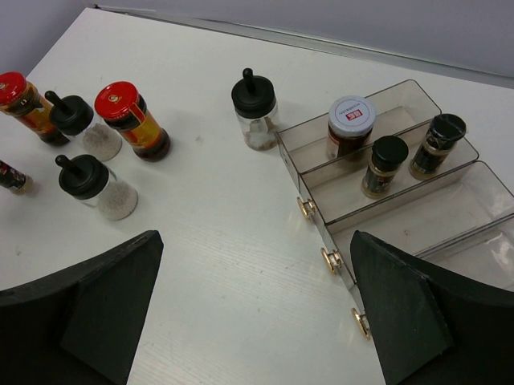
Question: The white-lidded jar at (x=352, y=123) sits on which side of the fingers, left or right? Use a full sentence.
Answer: Relative to the end effector, the white-lidded jar at (x=352, y=123) falls on the right.

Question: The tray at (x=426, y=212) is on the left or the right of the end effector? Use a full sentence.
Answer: Relative to the end effector, the tray at (x=426, y=212) falls on the right.

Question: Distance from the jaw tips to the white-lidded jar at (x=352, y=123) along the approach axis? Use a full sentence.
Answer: The remaining forward travel before the fingers are even with the white-lidded jar at (x=352, y=123) is 25.5 cm.

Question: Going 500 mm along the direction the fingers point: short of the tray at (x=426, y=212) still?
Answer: No

